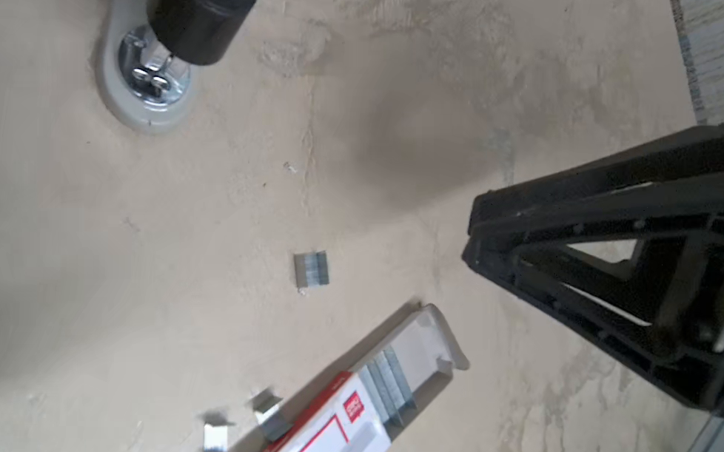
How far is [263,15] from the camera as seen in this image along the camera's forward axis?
0.231m

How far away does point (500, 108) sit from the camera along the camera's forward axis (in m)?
0.343

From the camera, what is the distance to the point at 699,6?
1.921 ft

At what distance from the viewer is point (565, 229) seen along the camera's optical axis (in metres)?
0.177

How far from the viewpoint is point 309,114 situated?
24.1 centimetres

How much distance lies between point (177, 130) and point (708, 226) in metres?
0.175

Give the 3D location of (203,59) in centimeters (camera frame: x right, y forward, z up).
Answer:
(-5.0, 15.2, 4.8)

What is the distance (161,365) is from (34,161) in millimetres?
82

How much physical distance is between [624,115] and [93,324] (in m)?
0.433

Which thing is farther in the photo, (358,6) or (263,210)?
(358,6)

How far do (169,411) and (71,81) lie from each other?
12.0 cm

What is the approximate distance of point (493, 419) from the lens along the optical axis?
300 mm

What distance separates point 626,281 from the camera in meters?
0.199

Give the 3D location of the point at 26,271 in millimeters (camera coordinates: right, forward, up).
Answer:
(-113, 150, -14)

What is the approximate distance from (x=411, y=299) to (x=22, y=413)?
18.7cm

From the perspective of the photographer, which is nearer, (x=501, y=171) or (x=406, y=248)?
(x=406, y=248)

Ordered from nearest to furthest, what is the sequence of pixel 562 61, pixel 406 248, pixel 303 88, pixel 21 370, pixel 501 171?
pixel 21 370, pixel 303 88, pixel 406 248, pixel 501 171, pixel 562 61

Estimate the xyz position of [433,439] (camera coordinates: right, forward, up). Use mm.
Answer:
(36, 265, -106)

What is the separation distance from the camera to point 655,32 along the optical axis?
513mm

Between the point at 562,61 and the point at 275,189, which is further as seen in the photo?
the point at 562,61

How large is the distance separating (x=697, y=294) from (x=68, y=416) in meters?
0.201

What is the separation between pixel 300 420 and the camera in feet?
0.671

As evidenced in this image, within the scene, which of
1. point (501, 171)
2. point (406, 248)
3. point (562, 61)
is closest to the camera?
point (406, 248)
